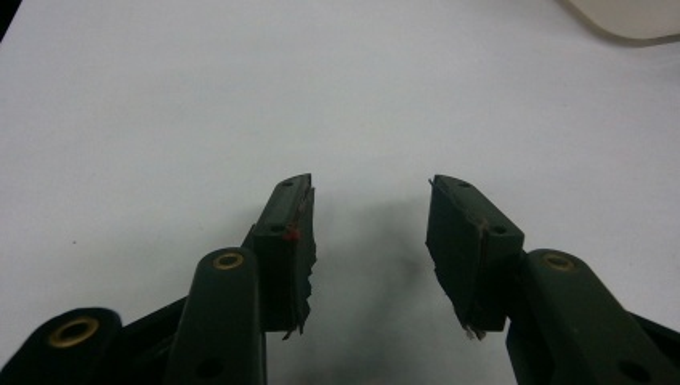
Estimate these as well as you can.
Query: Quick one: the tray at pixel x=626, y=21 or the spot at x=441, y=249, which is farther out from the camera?
Result: the tray at pixel x=626, y=21
Query: Estimate how far from the lens the spot at x=372, y=125 is. Measure in metres.
Result: around 0.15 m
Query: What's the 3D distance the spot at x=441, y=249 to the tray at pixel x=626, y=21? Measure in metres.
Result: around 0.20 m
Query: Tell me the depth offset from the spot at x=228, y=356 to the spot at x=416, y=53. Measure in metres.
Result: around 0.13 m
Query: I need to know: is the spot at x=443, y=300 over 0.27 m from the camera?
Result: no
Query: Is the distance from the camera to the spot at x=505, y=53 smaller than the distance from the camera to the spot at x=239, y=135?
Result: no
